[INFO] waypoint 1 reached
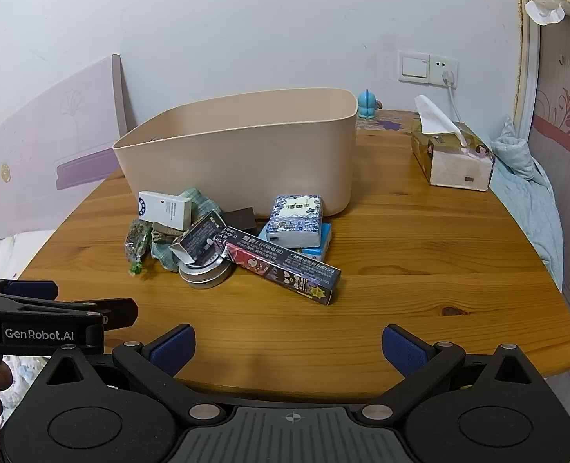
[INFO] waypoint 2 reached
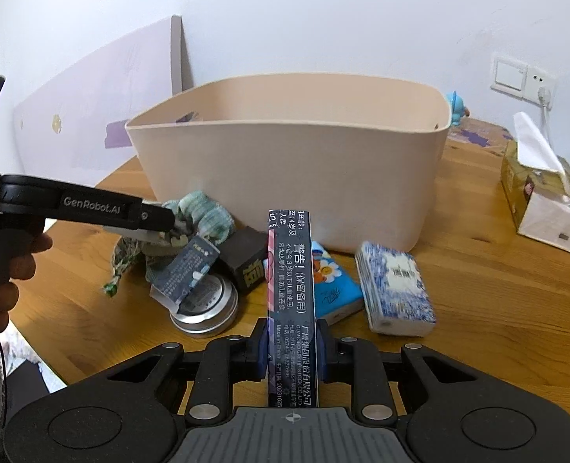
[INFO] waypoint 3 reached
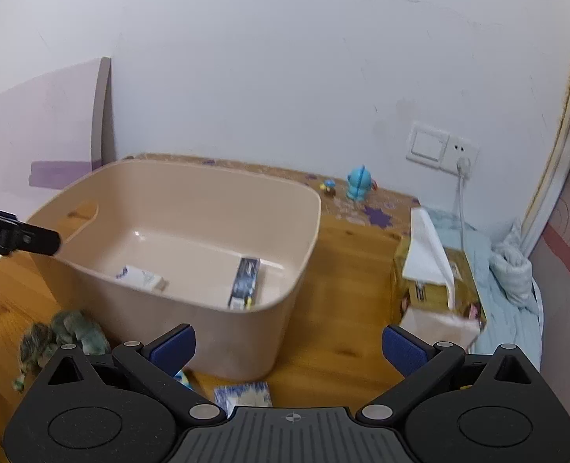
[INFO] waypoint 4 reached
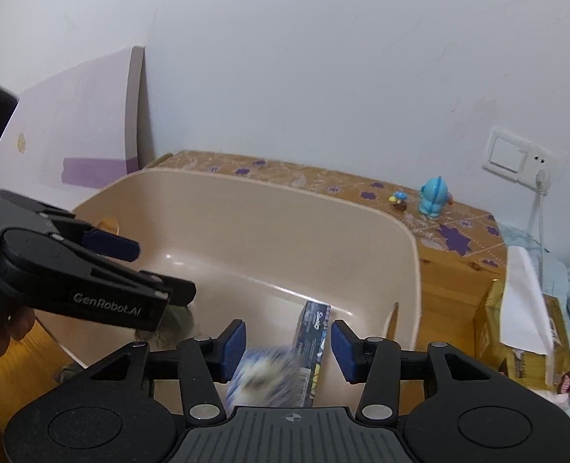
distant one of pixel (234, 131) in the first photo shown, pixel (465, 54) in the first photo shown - pixel (465, 54) in the first photo shown
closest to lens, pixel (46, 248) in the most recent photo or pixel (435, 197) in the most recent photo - pixel (46, 248) in the most recent photo
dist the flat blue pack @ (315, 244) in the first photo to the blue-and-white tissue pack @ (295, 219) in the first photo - 0.029 m
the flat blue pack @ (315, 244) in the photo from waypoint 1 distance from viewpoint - 0.258 m
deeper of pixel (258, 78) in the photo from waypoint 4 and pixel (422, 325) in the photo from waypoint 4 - pixel (258, 78) in the photo from waypoint 4
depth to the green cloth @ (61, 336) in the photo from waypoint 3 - 0.203 m
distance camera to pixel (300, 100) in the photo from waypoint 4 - 0.544 m
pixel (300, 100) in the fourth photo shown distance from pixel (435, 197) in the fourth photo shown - 0.315 m
